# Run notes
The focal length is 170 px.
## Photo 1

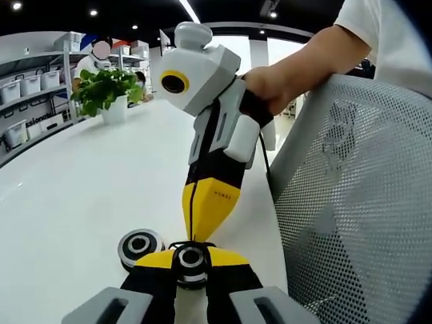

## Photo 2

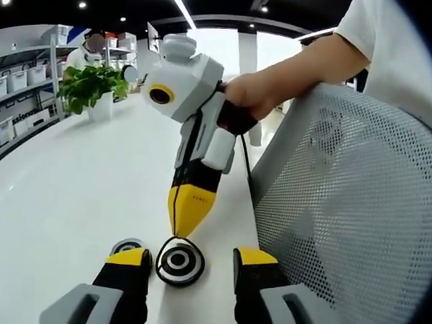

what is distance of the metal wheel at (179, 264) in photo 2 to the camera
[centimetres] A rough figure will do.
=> 12 centimetres.
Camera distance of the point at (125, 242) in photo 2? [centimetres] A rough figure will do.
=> About 14 centimetres from the camera.
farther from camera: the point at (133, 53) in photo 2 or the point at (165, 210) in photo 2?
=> The point at (133, 53) in photo 2 is deeper.
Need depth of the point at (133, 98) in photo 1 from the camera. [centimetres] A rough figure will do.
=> About 68 centimetres from the camera.
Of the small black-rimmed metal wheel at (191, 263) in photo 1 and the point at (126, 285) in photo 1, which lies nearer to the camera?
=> The nearer one is the point at (126, 285) in photo 1.
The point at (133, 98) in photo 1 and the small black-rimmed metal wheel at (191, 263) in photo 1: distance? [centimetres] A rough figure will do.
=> It comes to 77 centimetres.
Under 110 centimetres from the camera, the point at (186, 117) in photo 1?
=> Yes
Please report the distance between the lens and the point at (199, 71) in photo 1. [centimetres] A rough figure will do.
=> Approximately 13 centimetres.
